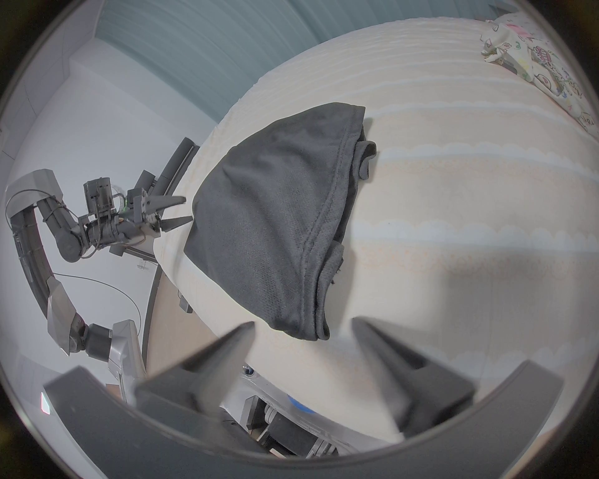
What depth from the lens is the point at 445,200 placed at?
0.086m

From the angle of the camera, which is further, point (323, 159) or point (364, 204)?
point (323, 159)

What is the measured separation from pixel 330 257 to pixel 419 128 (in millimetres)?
150

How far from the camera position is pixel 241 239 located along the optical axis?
0.192 metres

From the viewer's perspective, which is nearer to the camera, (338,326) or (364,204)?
(338,326)

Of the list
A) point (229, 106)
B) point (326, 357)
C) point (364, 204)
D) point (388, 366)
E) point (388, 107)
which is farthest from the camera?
point (229, 106)

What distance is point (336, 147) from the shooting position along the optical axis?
0.140 meters

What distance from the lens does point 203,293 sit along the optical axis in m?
0.205

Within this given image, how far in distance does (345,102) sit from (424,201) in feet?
0.638

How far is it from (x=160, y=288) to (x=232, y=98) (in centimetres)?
261.7

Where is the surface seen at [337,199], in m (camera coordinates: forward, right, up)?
(0.120, 0.029, 0.031)

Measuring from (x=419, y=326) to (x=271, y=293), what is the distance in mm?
115

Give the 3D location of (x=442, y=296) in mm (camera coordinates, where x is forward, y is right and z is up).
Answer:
(71, 82, -32)

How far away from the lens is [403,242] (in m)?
0.095

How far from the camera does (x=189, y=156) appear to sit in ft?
5.473

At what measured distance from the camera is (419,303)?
0.252ft

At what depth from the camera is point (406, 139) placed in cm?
11.7

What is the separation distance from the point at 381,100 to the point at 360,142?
106 millimetres

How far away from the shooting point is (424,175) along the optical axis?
0.329 feet

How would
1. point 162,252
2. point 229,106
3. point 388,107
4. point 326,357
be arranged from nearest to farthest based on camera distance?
point 326,357 < point 388,107 < point 162,252 < point 229,106

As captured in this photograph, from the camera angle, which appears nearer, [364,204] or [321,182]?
[364,204]

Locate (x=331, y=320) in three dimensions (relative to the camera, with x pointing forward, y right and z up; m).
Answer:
(0.104, 0.022, -0.056)

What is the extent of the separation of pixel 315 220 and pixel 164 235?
0.591 meters
